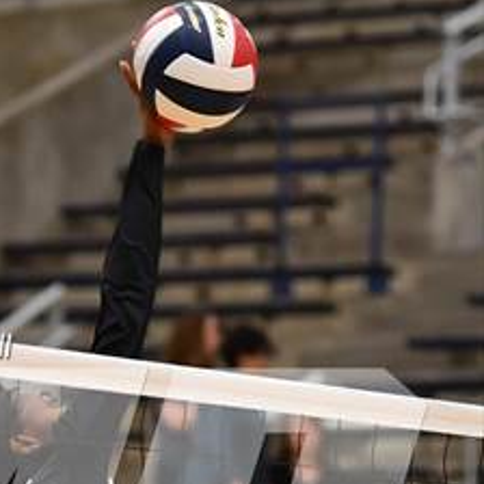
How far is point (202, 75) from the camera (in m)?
7.784
